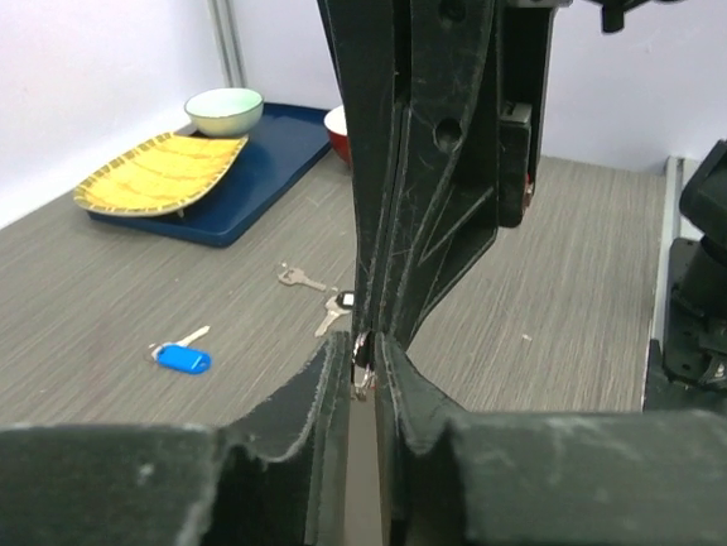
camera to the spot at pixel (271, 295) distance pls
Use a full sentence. In this image, the depth of the spot at pixel (271, 295) is roughly 0.480 m.
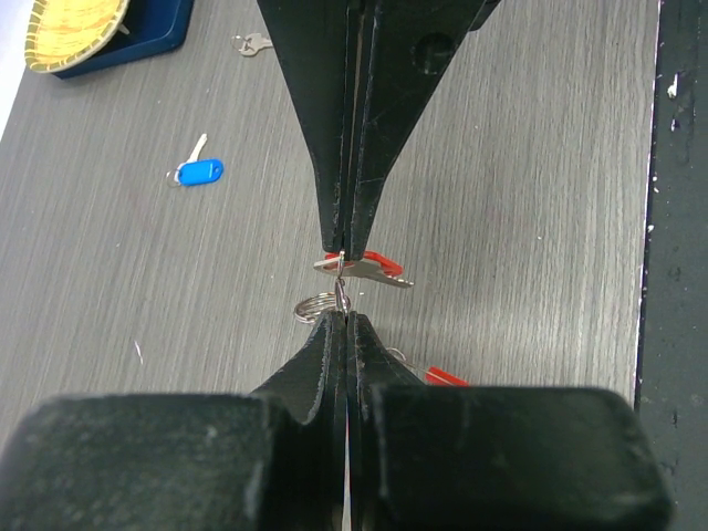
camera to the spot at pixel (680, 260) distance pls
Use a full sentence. In this image, the depth of the spot at pixel (680, 260) is roughly 0.243 m.
